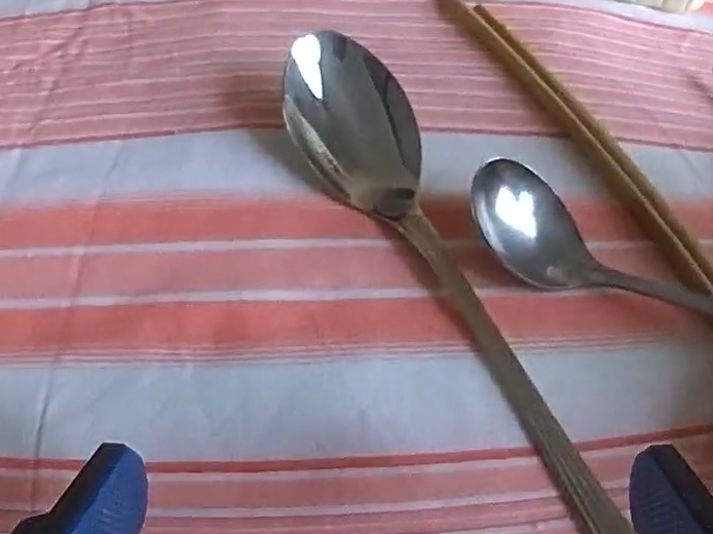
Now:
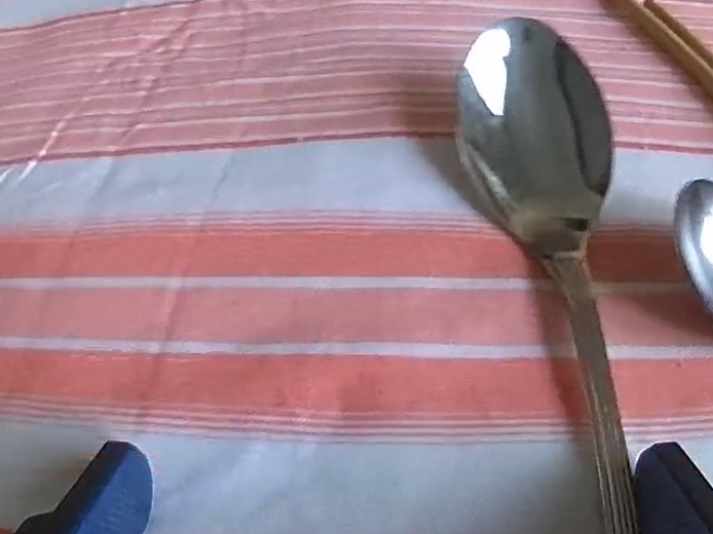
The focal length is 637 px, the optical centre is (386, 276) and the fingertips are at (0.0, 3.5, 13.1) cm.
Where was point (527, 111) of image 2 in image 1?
[346, 107]
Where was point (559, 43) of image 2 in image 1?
[367, 51]
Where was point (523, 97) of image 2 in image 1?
[340, 96]
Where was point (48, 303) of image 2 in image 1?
out of view
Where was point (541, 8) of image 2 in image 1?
[383, 14]
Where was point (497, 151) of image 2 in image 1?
[328, 139]
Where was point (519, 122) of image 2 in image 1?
[341, 116]
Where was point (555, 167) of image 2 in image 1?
[377, 151]
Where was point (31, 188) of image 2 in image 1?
out of view
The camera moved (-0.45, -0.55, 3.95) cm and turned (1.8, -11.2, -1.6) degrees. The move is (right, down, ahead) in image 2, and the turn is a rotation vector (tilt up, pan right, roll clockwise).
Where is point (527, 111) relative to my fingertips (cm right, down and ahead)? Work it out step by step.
In image 1: (346, 107)
Lens distortion: too large to triangulate
Depth by eye ≈ 15.0 cm
Right of the camera ≈ 3.5 cm
Down from the camera ≈ -4.1 cm
Offset = (right, down, depth) - fingertips = (3.5, -4.1, 15.0) - (0.0, 3.5, 13.1) = (3.5, -7.6, 1.9) cm
Would the fingertips close on that exact spot? no
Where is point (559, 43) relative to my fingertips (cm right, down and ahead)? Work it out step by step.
In image 1: (367, 51)
Lens distortion: too large to triangulate
Depth by eye ≈ 15.3 cm
Right of the camera ≈ 4.5 cm
Down from the camera ≈ -6.0 cm
Offset = (right, down, depth) - fingertips = (4.5, -6.0, 15.3) - (0.0, 3.5, 13.1) = (4.5, -9.5, 2.2) cm
Would the fingertips close on that exact spot? no
